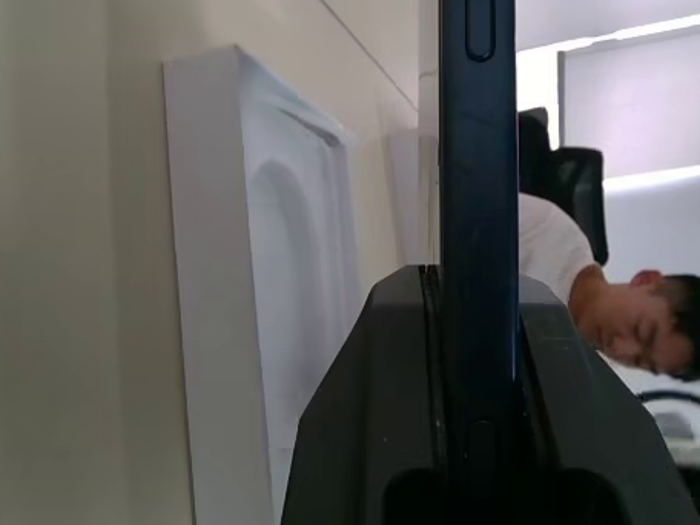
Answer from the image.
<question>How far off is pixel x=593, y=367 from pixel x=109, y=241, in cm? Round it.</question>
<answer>That's roughly 11 centimeters.</answer>
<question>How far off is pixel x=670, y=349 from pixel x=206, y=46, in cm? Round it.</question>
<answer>That's roughly 92 centimeters.</answer>
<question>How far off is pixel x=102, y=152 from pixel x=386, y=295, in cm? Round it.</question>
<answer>That's roughly 9 centimeters.</answer>
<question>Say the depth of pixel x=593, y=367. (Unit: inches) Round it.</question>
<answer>Looks like 3 inches.</answer>
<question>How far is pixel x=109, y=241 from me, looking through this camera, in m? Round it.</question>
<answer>Somewhere near 0.14 meters.</answer>
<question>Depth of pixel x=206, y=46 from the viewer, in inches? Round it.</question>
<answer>I'd say 8 inches.</answer>
